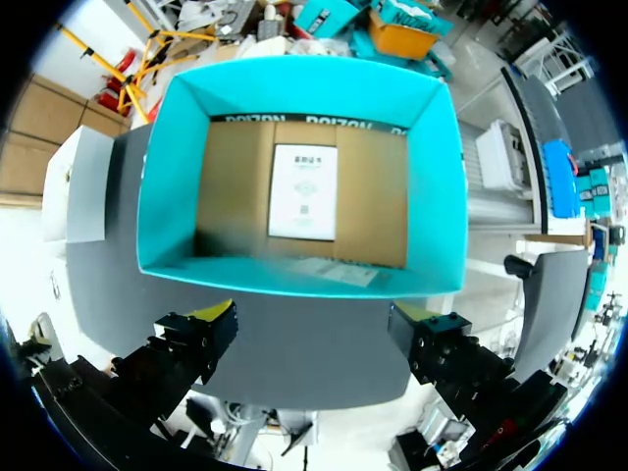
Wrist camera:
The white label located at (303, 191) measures one hundred thirteen millimetres across.
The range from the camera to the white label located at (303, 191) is three hundred forty-five millimetres.
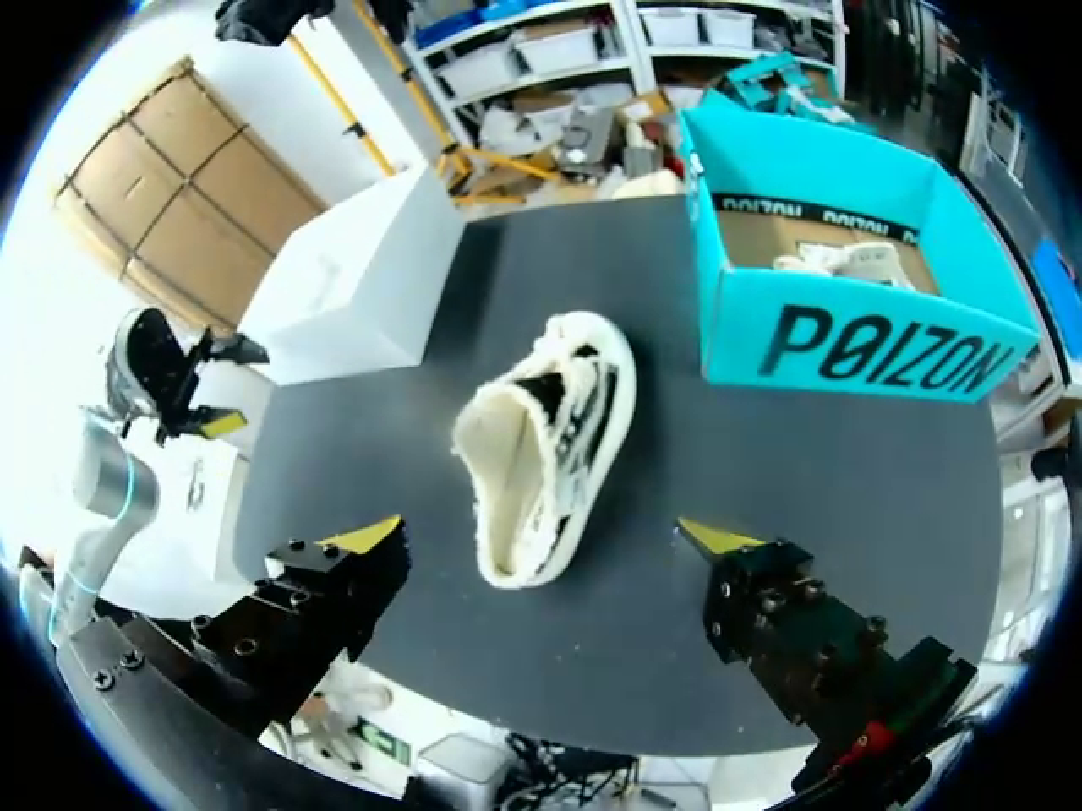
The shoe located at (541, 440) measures one hundred thirty-five millimetres across.
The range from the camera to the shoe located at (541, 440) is two hundred thirty-three millimetres.
